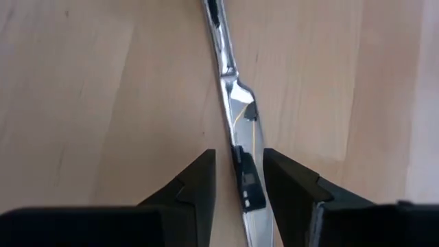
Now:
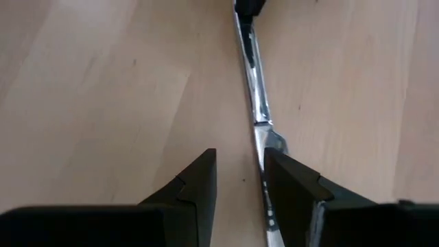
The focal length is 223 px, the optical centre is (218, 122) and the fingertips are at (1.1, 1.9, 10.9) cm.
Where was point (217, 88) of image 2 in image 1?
[170, 42]
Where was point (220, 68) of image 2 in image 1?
[172, 19]
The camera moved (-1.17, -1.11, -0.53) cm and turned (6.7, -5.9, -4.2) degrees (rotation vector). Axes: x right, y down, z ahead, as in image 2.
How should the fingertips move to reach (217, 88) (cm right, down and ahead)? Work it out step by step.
Same point in image 1: (170, 42)
Lens distortion: small
With the camera's turn undone = (170, 42) rotated by (-6.7, 5.9, 4.2) degrees = (200, 69)
Disparity in y = 69 - 88 = -19 px
Pixels from centre = 69 - 122 = -53 px
Depth = (focal length × move down - pixels from centre × move ahead) / disparity = (223 × (-1.11) - (-53) × (-0.53)) / (-19) = (-247.53 - 28.09) / (-19) = -275.62 / (-19) = 14.5 cm
Right of the camera = (x - centre x) × depth / focal length = (217 - 218) × 14.5 / 223 = -0.1 cm
Down from the camera = (y - centre y) × depth / focal length = (88 - 122) × 14.5 / 223 = -2.2 cm
Offset = (right, down, depth) - fingertips = (-0.1, -2.2, 14.5) - (1.1, 1.9, 10.9) = (-1.2, -4.1, 3.6) cm
Would the fingertips close on that exact spot? no
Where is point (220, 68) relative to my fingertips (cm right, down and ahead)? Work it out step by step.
Same point in image 1: (172, 19)
Lens distortion: small
With the camera's turn undone = (172, 19) rotated by (-6.7, 5.9, 4.2) degrees = (203, 48)
Disparity in y = 48 - 68 = -20 px
Pixels from centre = 48 - 122 = -74 px
Depth = (focal length × move down - pixels from centre × move ahead) / disparity = (223 × (-1.11) - (-74) × (-0.53)) / (-20) = (-247.53 - 39.22) / (-20) = -286.75 / (-20) = 14.3 cm
Right of the camera = (x - centre x) × depth / focal length = (220 - 218) × 14.3 / 223 = 0.1 cm
Down from the camera = (y - centre y) × depth / focal length = (68 - 122) × 14.3 / 223 = -3.5 cm
Offset = (right, down, depth) - fingertips = (0.1, -3.5, 14.3) - (1.1, 1.9, 10.9) = (-1.0, -5.4, 3.4) cm
Would the fingertips close on that exact spot? no
